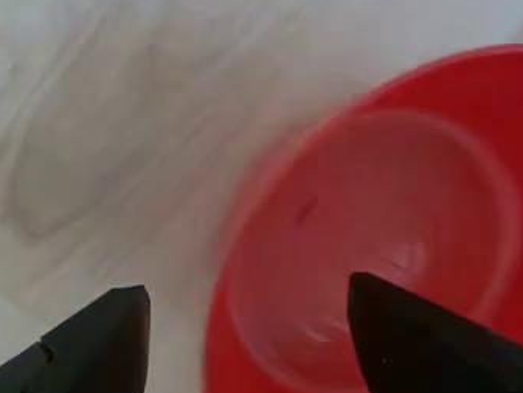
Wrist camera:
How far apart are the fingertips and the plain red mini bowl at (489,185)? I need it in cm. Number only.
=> 7.8
